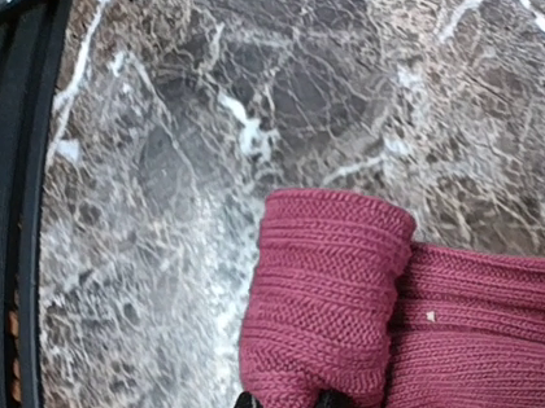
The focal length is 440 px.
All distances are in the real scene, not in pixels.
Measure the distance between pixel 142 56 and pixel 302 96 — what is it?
2.99 inches

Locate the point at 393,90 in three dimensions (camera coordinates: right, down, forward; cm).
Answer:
(4.0, -3.7, 13.9)

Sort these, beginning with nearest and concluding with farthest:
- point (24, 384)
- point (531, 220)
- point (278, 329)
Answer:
point (278, 329) < point (531, 220) < point (24, 384)

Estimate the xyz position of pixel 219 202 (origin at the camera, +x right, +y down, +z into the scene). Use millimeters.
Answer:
(-17, 0, 139)

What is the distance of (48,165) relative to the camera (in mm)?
166

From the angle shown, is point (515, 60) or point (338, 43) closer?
point (515, 60)

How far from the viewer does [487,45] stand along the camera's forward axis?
0.445 feet

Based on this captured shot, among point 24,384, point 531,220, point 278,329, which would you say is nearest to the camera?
point 278,329

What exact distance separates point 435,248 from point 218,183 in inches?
2.76

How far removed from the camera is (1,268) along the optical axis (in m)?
0.154

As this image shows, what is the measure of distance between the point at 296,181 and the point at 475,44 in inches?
3.15

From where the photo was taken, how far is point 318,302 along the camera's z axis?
91 millimetres

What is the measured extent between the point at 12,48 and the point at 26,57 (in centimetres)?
2.1

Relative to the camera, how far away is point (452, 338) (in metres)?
0.099

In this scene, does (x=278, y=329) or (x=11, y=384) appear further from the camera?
(x=11, y=384)

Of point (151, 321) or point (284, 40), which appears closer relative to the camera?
point (151, 321)

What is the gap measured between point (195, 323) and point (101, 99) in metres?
0.102

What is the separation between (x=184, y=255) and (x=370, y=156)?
65mm

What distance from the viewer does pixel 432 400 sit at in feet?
0.305

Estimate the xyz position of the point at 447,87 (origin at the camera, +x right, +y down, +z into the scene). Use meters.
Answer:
(0.057, -0.038, 0.134)

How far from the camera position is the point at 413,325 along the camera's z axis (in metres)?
0.105

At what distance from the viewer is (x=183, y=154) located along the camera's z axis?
0.150m

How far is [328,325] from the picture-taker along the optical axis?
0.089 meters
